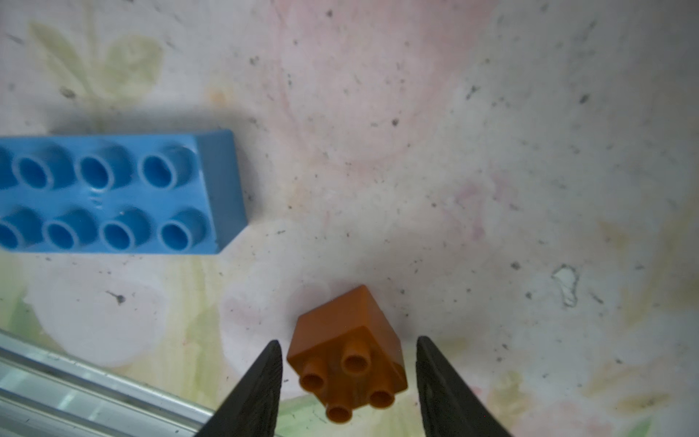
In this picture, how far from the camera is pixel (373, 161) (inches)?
3.1

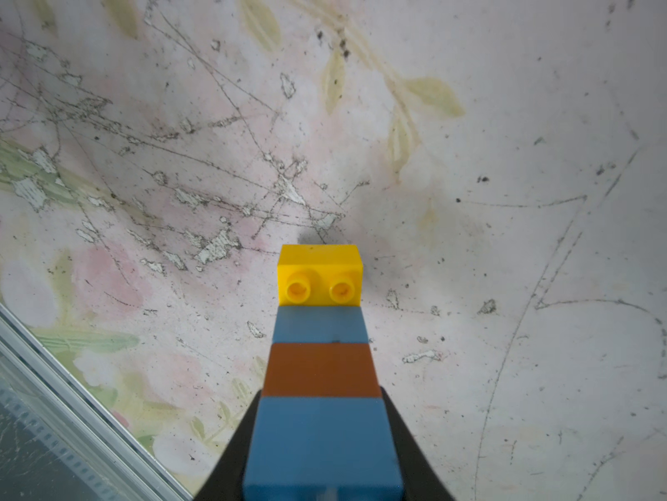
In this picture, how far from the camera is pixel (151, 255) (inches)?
7.4

